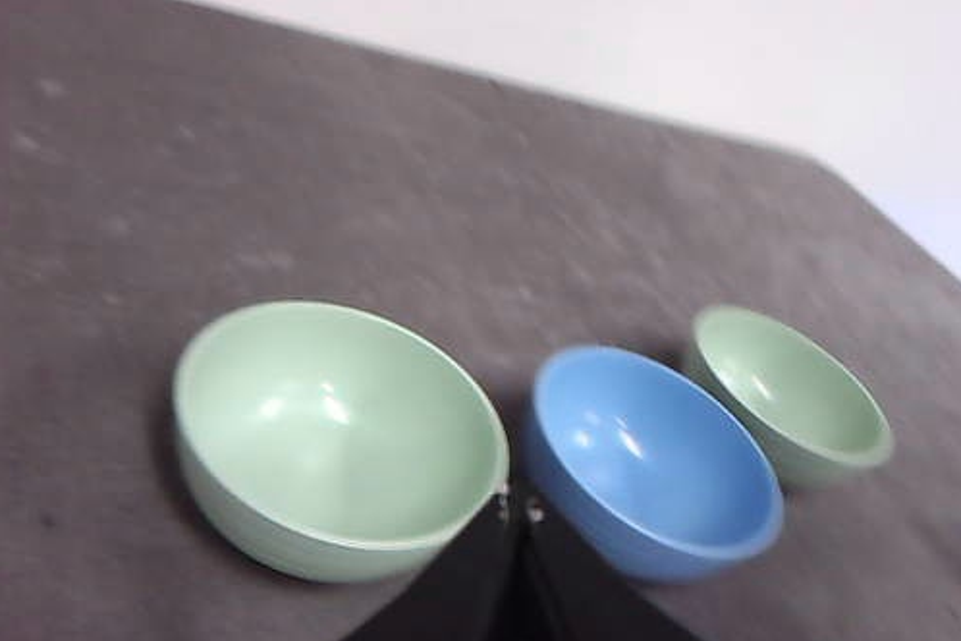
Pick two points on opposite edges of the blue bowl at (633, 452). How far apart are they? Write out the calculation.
True size ≈ 13.2 cm
Opposite edges: (545, 363), (740, 558)
Size in the image = sqrt((740 - 545)^2 + (558 - 363)^2) = 276 px
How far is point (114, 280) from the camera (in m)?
0.436
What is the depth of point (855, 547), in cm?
54.1
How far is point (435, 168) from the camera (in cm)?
68.3
